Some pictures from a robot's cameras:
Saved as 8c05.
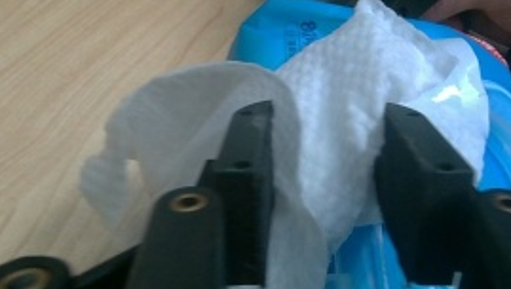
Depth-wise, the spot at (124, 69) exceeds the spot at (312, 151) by 12.1 cm.
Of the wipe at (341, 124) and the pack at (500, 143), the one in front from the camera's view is the wipe.
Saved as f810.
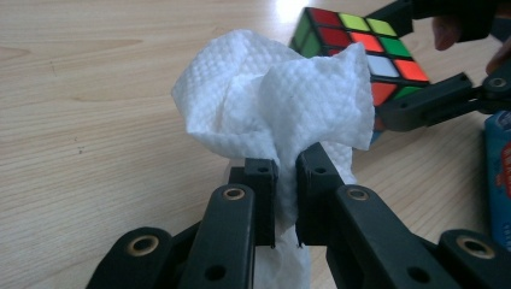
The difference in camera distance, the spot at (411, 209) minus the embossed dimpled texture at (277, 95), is 9.0 cm.
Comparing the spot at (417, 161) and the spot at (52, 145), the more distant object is the spot at (417, 161).
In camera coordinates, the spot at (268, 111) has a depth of 8.9 cm.
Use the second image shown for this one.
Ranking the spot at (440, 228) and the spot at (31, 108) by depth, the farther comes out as the spot at (440, 228).
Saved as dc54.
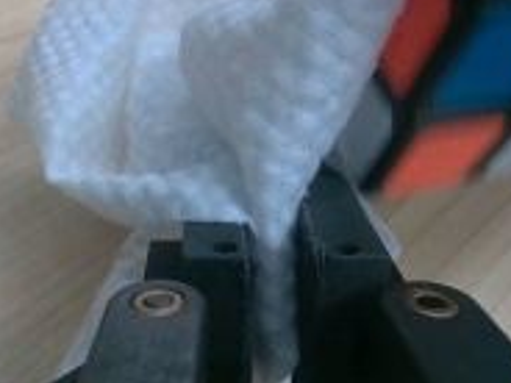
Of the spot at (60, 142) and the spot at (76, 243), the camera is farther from the spot at (76, 243).
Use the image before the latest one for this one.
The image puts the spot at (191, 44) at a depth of 22.1 cm.
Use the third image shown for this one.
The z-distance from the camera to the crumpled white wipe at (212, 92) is 8.7 cm.
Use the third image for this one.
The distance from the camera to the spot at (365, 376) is 7.7 cm.
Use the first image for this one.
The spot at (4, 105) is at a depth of 19.1 cm.
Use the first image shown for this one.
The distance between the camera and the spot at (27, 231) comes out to 16.4 cm.
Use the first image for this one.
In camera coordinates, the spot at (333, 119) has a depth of 9.5 cm.
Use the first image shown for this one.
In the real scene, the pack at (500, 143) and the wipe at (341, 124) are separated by 7.0 cm, point to point.
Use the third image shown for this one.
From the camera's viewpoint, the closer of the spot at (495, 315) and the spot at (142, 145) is the spot at (142, 145).
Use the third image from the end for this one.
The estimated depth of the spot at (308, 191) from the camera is 9.0 cm.
